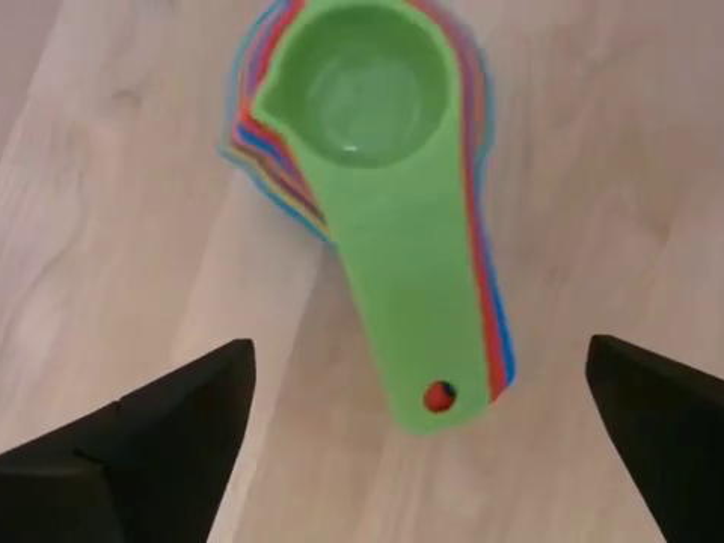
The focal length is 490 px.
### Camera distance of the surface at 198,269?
8.2 inches

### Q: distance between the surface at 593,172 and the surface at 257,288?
6.1 inches

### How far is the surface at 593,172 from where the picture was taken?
8.3 inches

